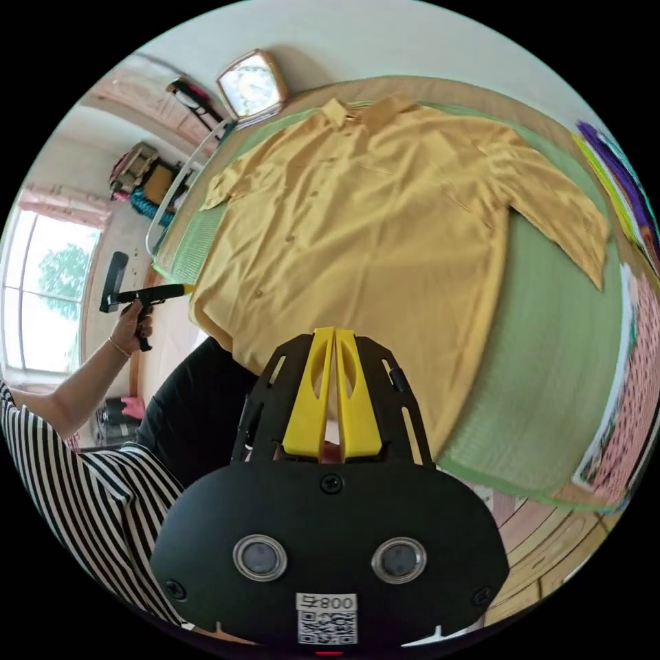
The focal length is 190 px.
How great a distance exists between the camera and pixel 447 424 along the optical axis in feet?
0.55

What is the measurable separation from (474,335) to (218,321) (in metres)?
0.39

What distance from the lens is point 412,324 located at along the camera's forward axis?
201 millimetres

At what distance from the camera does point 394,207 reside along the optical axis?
222mm

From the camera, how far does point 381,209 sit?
9.06 inches

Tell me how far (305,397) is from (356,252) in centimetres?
21.2

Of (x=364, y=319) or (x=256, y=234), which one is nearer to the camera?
(x=364, y=319)

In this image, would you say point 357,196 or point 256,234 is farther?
point 256,234

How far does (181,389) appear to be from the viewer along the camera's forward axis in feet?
0.91

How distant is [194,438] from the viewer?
260 millimetres

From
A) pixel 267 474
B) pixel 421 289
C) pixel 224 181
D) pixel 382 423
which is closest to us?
pixel 267 474

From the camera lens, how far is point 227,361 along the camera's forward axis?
32.0 centimetres

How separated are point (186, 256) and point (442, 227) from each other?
63.1 centimetres

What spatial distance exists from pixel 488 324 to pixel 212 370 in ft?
1.35

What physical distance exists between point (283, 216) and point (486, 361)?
14.94 inches

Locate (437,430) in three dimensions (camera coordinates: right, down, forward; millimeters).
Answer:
(116, 101, 171)

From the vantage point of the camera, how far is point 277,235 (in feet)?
1.00

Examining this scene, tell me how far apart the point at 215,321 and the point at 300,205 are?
26.1 cm

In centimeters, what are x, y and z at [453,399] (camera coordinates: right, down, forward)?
(13.1, 6.8, 17.0)

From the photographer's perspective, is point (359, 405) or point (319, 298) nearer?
point (359, 405)

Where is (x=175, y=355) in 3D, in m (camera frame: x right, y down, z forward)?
(-1.342, 0.179, 1.374)

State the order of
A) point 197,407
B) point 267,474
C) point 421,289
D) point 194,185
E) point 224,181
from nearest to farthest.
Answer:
point 267,474, point 421,289, point 197,407, point 224,181, point 194,185

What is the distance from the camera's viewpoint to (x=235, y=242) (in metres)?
0.35
